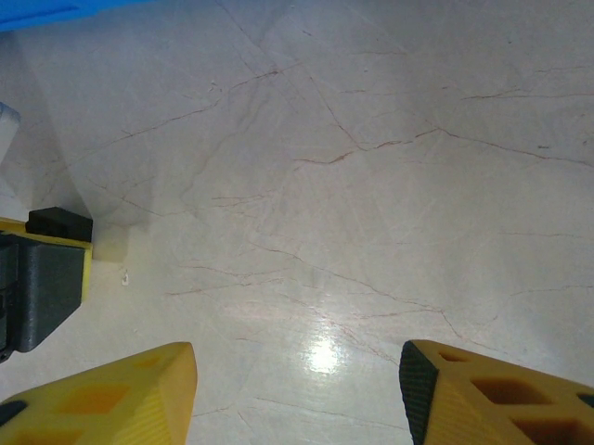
Operator: distance camera the point at x=114, y=56
Tell me briefly.
Robot: Roughly 8.2 inches from the viewpoint.
Operator: Which object lies further away from the lens, the point at x=23, y=122 or the point at x=422, y=395? Tell me briefly.
Robot: The point at x=23, y=122 is farther.
Operator: what depth is the point at x=213, y=31 at
Tell me briefly.
Robot: 7.4 inches from the camera.
